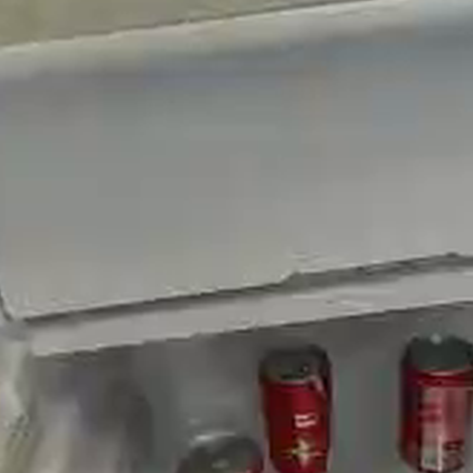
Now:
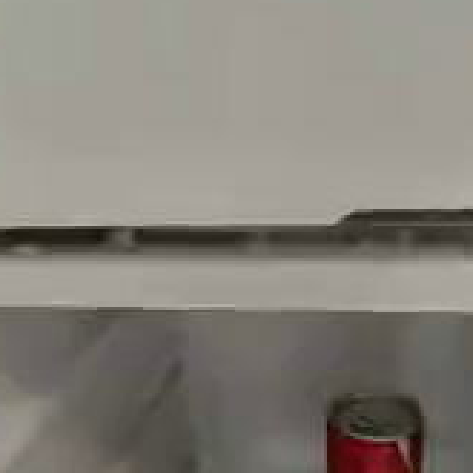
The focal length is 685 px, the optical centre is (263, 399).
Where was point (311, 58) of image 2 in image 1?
[255, 198]
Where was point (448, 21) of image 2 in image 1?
[328, 173]
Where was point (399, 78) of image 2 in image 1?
[305, 203]
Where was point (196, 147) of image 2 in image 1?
[193, 251]
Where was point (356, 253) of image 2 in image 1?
[288, 290]
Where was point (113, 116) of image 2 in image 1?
[142, 240]
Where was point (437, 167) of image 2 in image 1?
[330, 244]
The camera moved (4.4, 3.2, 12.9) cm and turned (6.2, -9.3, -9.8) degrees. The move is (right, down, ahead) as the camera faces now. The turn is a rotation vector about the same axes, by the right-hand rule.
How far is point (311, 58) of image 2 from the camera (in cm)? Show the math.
In image 1: (255, 198)
Lens distortion: small
Corrected for the turn = (255, 198) rotated by (-6.2, 9.3, 9.8) degrees = (393, 285)
Parallax in y = 285 - 58 = 227 px
Pixels from centre = 285 - 399 = -114 px
Depth = (focal length * move down - pixels from centre * move ahead) / parallax = (685 * 3.2 - (-114) * 12.9) / 227 = (2192 - (-1470.6)) / 227 = 3662.6 / 227 = 16.1 cm
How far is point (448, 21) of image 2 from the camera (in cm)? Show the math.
In image 1: (328, 173)
Lens distortion: small
Corrected for the turn = (328, 173) rotated by (-6.2, 9.3, 9.8) degrees = (471, 270)
Parallax in y = 270 - 21 = 249 px
Pixels from centre = 270 - 399 = -129 px
Depth = (focal length * move down - pixels from centre * move ahead) / parallax = (685 * 3.2 - (-129) * 12.9) / 249 = (2192 - (-1664.1)) / 249 = 3856.1 / 249 = 15.5 cm
